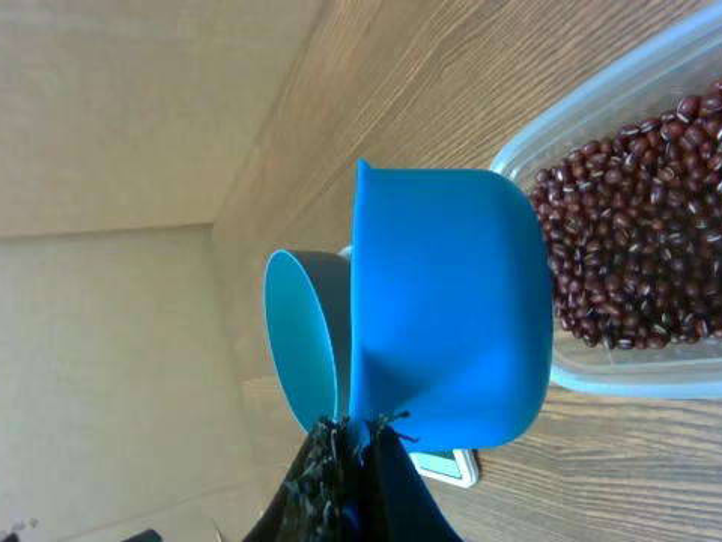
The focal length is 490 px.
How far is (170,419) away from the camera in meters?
1.077

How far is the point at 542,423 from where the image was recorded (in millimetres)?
321

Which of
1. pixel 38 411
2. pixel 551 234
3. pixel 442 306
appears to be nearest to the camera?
pixel 442 306

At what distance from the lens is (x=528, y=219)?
0.396 feet

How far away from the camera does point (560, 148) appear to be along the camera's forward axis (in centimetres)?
21.1

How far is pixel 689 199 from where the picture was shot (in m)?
0.190

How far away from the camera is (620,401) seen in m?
0.267

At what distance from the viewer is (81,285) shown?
40.32 inches

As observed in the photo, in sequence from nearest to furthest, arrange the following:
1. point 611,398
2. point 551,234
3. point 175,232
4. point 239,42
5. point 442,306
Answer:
1. point 442,306
2. point 551,234
3. point 611,398
4. point 239,42
5. point 175,232

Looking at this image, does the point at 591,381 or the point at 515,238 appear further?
the point at 591,381

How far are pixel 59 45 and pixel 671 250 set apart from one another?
22.12 inches

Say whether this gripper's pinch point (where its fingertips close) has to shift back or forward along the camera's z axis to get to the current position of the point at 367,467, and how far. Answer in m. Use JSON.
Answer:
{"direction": "back", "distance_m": 0.021}

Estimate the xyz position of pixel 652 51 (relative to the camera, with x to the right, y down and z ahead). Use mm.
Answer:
(97, -73, 159)

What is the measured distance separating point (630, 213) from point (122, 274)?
3.509ft

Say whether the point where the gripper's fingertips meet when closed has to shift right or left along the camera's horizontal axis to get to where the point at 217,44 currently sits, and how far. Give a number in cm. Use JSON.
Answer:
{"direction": "left", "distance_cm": 16.0}

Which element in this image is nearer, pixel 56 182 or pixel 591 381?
pixel 591 381

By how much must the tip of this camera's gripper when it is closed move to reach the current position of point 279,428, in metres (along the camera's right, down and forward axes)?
(-0.150, 0.253, 0.798)

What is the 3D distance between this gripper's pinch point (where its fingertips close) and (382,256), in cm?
4.0

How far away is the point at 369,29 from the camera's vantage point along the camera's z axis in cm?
43.8

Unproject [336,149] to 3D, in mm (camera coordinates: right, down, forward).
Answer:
(-27, -132, 532)

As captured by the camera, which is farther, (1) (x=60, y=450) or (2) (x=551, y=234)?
(1) (x=60, y=450)

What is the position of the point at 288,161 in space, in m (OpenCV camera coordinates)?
(-0.099, -0.148, 0.664)

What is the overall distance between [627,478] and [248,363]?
2.828 ft

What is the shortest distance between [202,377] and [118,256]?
1.069 ft

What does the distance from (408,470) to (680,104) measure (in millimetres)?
183

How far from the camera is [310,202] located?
0.614m

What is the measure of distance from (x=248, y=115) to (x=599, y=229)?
1.958 feet
